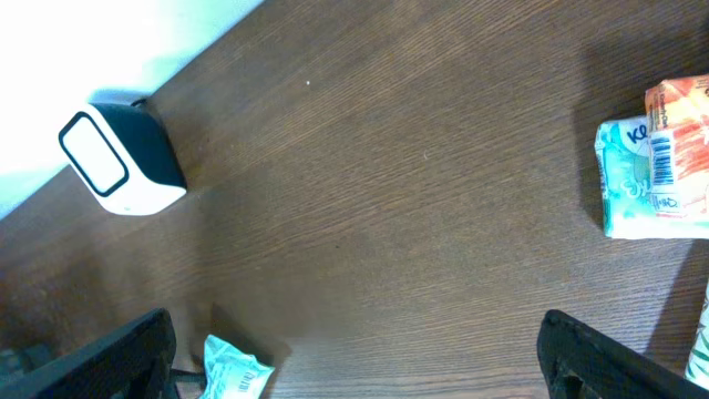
Prompt: Please say if the green packet @ (x=632, y=221) is on the left or right of the tool.
Response: right

Prompt: Suppose you drive the end effector forward by 7 inches. Would you still come up short of the orange packet @ (x=678, y=99)?
Response: nope

Prompt: gripper has to go right for the orange packet @ (x=678, y=99)?
Response: yep

Prompt: Distance from the jaw tips to the green packet @ (x=632, y=221) along the approach axis? No need to be exact.
Response: 5 inches

